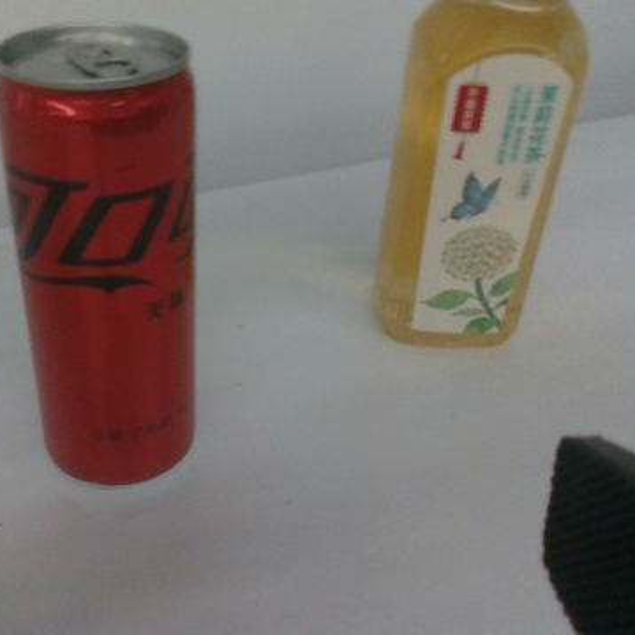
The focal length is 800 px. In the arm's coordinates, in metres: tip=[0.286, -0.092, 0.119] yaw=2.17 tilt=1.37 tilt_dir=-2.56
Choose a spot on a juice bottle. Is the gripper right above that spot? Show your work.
Juice bottle: pixel (477, 177)
Spot straight below the gripper: below the image
Error right in the image ≈ 0.104 m
Error up in the image ≈ 0.195 m
Image right, in the arm's axes = (cos(yaw), sin(yaw)) = (cos(2.17), sin(2.17)) = (-0.564, 0.826)
Image up, in the arm's axes = (-sin(yaw), cos(yaw)) = (-0.826, -0.564)
Move = error right × image right + error up × image up = 0.104 × (-0.564, 0.826) + 0.195 × (-0.826, -0.564) = (-0.220, -0.024) m
New position = tip + move = (0.286, -0.092) + (-0.220, -0.024) = (0.066, -0.116) m
Length of the move = √((-0.220)² + (-0.024)²) = 0.221 m
Lined up (within 0.02 m)? 0.221 ≥ 0.02, so no
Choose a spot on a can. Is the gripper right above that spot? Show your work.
Can: pixel (103, 263)
Spot straight below the gripper: below the image
Error right in the image ≈ -0.030 m
Error up in the image ≈ 0.119 m
Image right, in the arm's axes = (cos(yaw), sin(yaw)) = (cos(2.17), sin(2.17)) = (-0.564, 0.826)
Image up, in the arm's axes = (-sin(yaw), cos(yaw)) = (-0.826, -0.564)
Move = error right × image right + error up × image up = -0.030 × (-0.564, 0.826) + 0.119 × (-0.826, -0.564) = (-0.081, -0.092) m
New position = tip + move = (0.286, -0.092) + (-0.081, -0.092) = (0.205, -0.184) m
Length of the move = √((-0.081)² + (-0.092)²) = 0.123 m
Lined up (within 0.02 m)? 0.123 ≥ 0.02, so no
